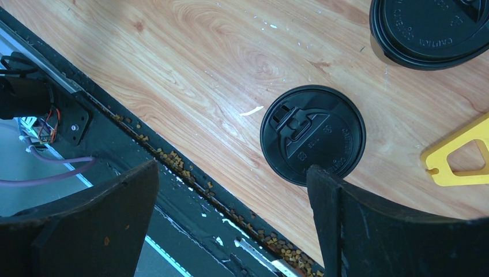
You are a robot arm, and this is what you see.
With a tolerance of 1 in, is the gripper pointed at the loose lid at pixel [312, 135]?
no

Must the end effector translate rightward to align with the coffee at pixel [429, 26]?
yes

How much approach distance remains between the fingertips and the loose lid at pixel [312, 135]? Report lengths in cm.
5.1 cm

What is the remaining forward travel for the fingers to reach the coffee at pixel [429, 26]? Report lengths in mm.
88 mm

